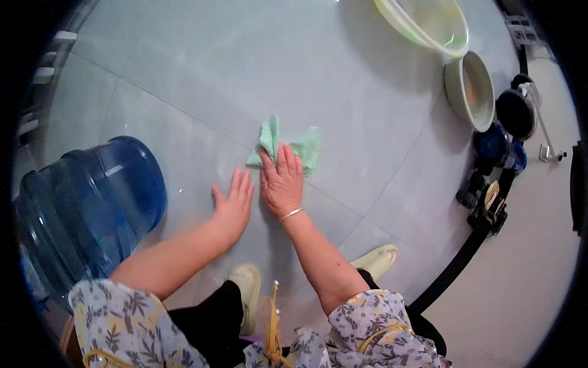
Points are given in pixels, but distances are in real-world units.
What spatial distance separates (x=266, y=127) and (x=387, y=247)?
0.49m

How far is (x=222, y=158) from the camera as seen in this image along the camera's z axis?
38.8cm

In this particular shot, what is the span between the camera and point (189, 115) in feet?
1.13

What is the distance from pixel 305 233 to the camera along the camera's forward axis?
1.153ft

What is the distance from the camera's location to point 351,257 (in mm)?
564

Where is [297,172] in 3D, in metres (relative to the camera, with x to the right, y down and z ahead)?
(-0.003, -0.037, 0.407)

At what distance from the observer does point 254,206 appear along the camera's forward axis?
0.44 metres

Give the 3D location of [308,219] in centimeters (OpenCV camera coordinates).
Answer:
(2.1, 6.4, 39.7)

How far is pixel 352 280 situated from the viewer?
270 mm

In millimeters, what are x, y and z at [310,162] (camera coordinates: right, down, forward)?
(25, -59, 418)

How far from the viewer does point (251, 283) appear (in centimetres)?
47.4

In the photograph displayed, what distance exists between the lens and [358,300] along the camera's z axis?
0.755 ft

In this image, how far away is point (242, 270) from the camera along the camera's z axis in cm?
47.2
